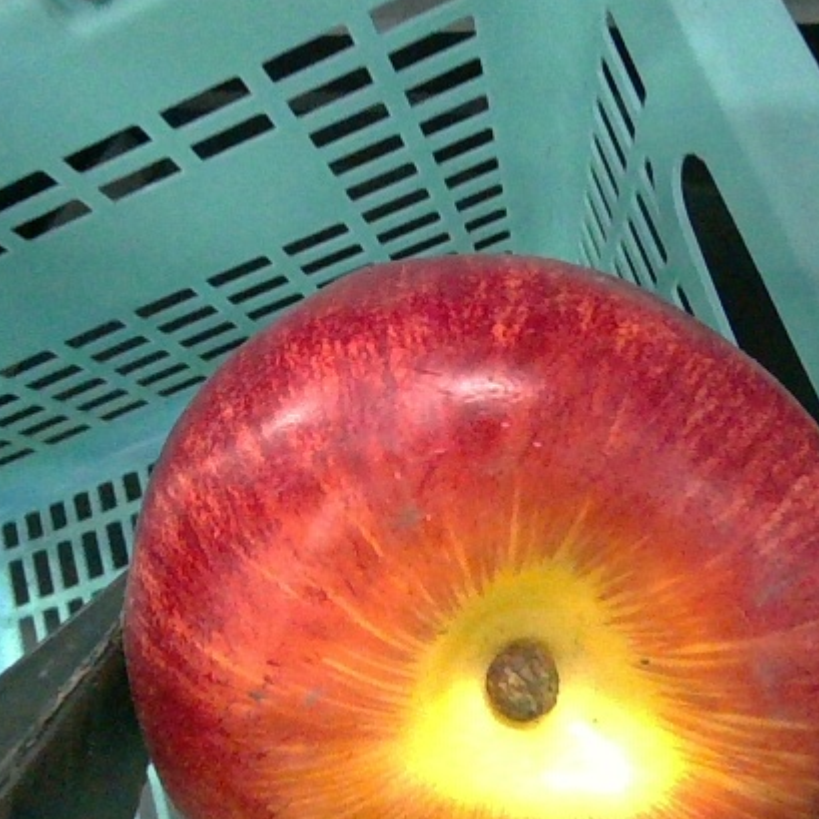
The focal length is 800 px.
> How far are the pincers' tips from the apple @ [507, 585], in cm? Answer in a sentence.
The gap is 3.4 cm.
